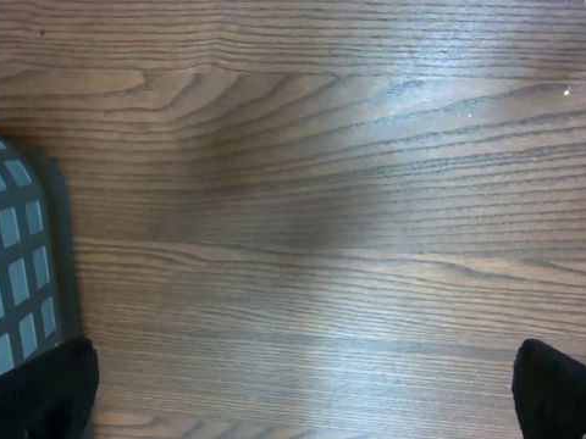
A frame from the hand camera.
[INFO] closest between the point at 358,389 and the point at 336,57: point at 336,57
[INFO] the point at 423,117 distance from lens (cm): 26.0
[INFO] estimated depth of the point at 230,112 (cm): 27.1
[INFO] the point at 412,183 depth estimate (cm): 27.2
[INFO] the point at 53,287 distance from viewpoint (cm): 26.8
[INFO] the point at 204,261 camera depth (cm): 30.1
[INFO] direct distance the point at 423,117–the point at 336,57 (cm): 6.9
